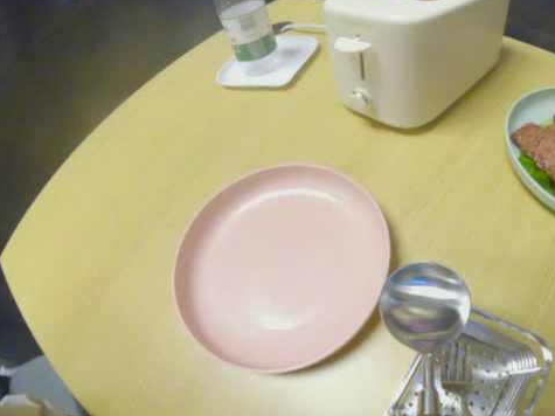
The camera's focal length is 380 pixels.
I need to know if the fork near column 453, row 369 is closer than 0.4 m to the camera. Yes
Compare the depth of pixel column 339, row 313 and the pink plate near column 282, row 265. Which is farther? The pink plate near column 282, row 265
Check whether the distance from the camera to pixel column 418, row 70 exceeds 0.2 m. Yes
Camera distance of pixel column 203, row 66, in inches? About 25.1 in
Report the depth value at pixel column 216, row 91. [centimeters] About 56.7 cm
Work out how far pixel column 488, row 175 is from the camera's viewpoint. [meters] About 0.338 m
